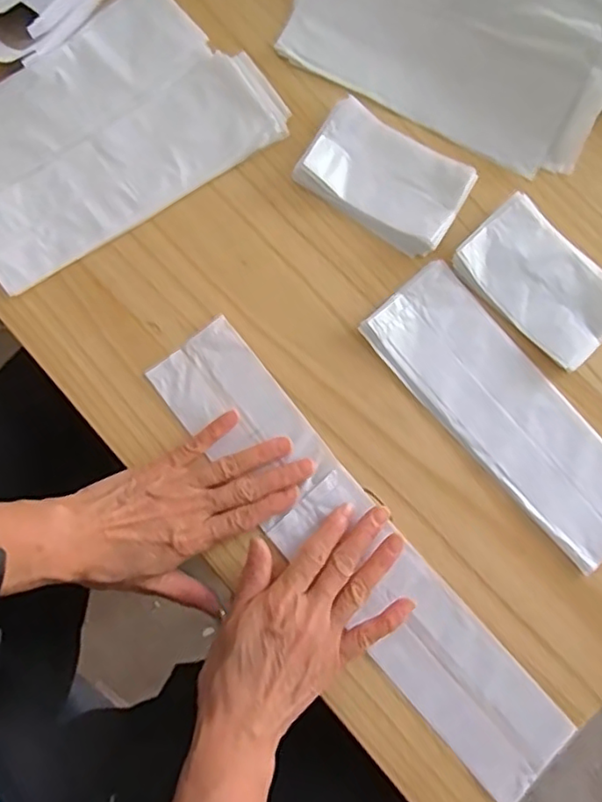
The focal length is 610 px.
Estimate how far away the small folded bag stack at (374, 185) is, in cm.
49.7
